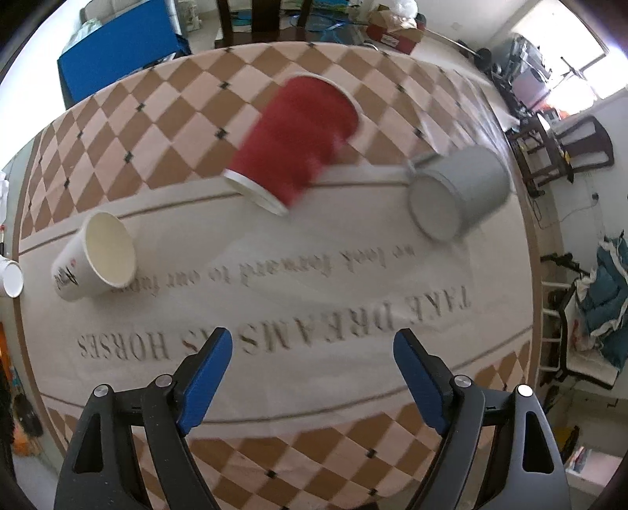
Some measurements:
farther item, the spot at x=337, y=470 vs the red ribbed paper cup located at x=294, y=141 = The spot at x=337, y=470
the grey handled mug located at x=457, y=192 depth value = 16.9 cm
lens-to-spot at x=406, y=204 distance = 24.2 cm
camera-to-spot at x=376, y=459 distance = 21.7 cm
the spot at x=325, y=226/the spot at x=159, y=382 farther from lens = The spot at x=325, y=226
3D dist the grey handled mug located at x=457, y=192 to the red ribbed paper cup located at x=294, y=141 = 13.7 cm
3D distance between the spot at x=376, y=459 and the spot at x=159, y=382 = 27.7 cm
